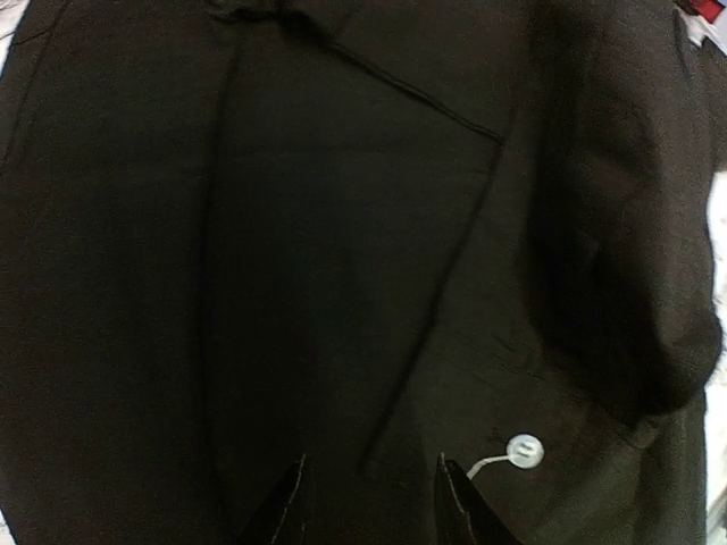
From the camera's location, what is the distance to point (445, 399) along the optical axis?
0.12 meters

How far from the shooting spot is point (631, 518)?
0.14 m

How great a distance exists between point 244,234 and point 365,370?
0.05 m

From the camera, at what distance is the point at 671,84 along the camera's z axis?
0.09 m

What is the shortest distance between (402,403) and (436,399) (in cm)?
1.1

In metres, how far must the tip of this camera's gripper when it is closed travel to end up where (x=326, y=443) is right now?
0.02

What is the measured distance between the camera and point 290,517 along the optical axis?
6.9 cm

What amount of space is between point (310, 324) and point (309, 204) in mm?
34

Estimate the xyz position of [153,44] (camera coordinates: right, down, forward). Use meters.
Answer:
(-0.070, -0.076, 0.094)

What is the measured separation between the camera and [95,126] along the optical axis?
0.09 meters

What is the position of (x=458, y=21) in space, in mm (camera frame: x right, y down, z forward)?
(36, -106, 129)

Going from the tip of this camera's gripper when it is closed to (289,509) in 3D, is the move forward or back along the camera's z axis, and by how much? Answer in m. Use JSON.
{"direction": "back", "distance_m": 0.024}

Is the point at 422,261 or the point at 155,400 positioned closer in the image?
the point at 155,400

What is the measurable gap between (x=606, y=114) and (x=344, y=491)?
14.5 centimetres

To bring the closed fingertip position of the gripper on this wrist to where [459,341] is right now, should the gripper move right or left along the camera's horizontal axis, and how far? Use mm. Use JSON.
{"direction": "right", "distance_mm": 27}

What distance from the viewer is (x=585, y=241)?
102 mm

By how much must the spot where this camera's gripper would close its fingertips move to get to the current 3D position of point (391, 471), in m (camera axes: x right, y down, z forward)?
(0.006, 0.007, 0.017)

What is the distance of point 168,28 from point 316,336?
4.45 inches

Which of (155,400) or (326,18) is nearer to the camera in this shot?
(155,400)

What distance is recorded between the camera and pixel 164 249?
93mm

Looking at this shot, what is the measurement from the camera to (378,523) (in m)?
0.11

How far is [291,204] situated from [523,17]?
14.1 cm

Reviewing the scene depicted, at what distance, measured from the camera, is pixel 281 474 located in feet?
0.33

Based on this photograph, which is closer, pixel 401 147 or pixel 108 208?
pixel 108 208

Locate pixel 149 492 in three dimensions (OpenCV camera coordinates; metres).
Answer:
(-0.065, 0.062, 0.088)
